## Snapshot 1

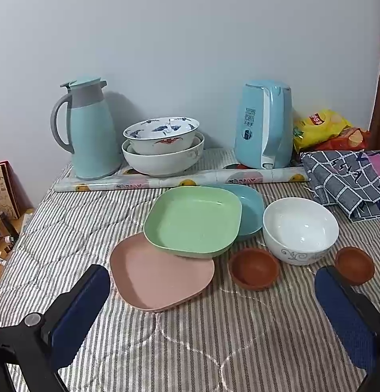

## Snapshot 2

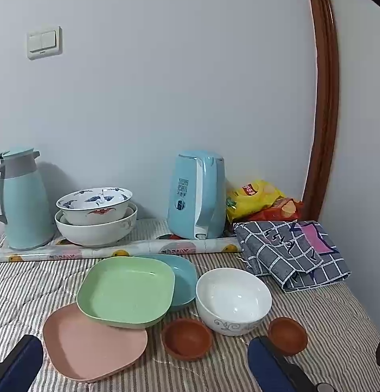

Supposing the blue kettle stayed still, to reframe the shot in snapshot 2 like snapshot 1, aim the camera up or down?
down

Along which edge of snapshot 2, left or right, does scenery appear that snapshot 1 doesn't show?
right

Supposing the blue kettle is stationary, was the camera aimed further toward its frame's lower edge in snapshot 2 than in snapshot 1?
no

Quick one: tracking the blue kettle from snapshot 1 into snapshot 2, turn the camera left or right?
left

